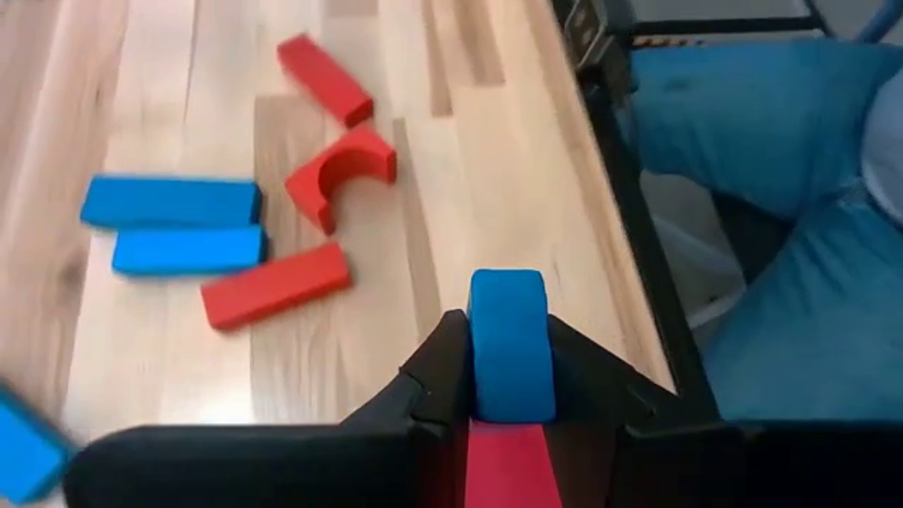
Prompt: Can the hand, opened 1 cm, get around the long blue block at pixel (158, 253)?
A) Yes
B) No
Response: B)

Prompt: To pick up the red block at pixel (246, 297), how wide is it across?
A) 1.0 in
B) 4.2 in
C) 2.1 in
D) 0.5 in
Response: A)

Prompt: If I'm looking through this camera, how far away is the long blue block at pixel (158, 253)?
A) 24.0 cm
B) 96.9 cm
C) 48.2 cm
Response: A)

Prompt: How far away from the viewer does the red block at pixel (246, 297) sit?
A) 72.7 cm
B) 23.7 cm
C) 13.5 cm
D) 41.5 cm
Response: B)

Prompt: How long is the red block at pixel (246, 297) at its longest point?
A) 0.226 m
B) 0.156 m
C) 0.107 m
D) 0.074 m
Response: D)

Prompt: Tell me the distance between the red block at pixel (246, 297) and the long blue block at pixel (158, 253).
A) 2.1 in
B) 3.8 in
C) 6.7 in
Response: A)

